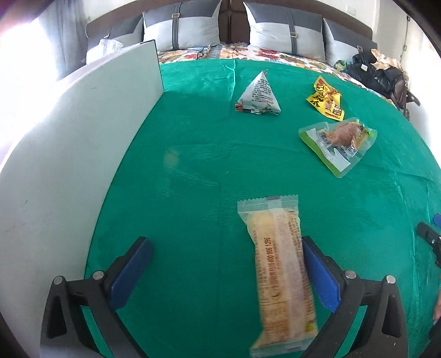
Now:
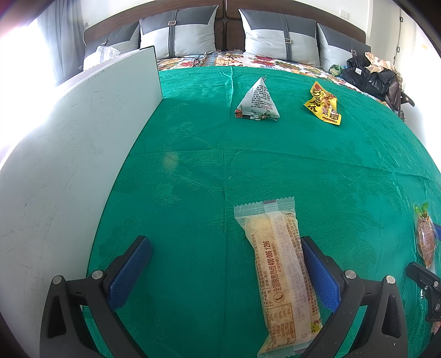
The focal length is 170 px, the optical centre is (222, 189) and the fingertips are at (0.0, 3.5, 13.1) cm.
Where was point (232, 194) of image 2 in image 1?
[228, 189]
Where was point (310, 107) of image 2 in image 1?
[313, 102]
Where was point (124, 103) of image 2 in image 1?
[125, 97]
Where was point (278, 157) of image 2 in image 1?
[277, 151]
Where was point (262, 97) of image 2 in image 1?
[263, 91]
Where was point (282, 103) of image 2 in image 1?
[284, 97]
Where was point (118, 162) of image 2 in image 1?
[117, 157]
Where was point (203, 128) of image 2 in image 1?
[202, 122]
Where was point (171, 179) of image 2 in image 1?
[168, 174]
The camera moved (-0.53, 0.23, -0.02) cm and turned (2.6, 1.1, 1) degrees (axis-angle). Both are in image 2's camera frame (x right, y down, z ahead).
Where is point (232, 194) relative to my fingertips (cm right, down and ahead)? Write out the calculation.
Match in image 1: (228, 189)
Lens distortion: small
Corrected for the turn = (228, 189) rotated by (-2.6, -1.1, -1) degrees = (225, 197)
Parallax in x = 225 − 232 = -7 px, too small to triangulate
Estimated depth ≈ 13.6 cm
Right of the camera = (x − centre x) × depth ÷ focal length = (232 − 222) × 13.6 ÷ 170 = 0.8 cm
Down from the camera = (y − centre y) × depth ÷ focal length = (194 − 189) × 13.6 ÷ 170 = 0.4 cm
From the fingertips = (right, down, depth) − fingertips = (0.8, 0.4, 13.6) − (0.0, 3.5, 13.1) = (0.8, -3.1, 0.5) cm
Between the fingers? no
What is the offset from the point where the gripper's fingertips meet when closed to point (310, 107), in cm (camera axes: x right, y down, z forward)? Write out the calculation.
Match in image 1: (313, 102)
Lens distortion: too large to triangulate
Estimated depth ≈ 23.4 cm
Right of the camera ≈ 14.8 cm
Down from the camera ≈ -13.8 cm
From the fingertips = (right, down, depth) − fingertips = (14.8, -13.8, 23.4) − (0.0, 3.5, 13.1) = (14.8, -17.3, 10.3) cm
Between the fingers? no
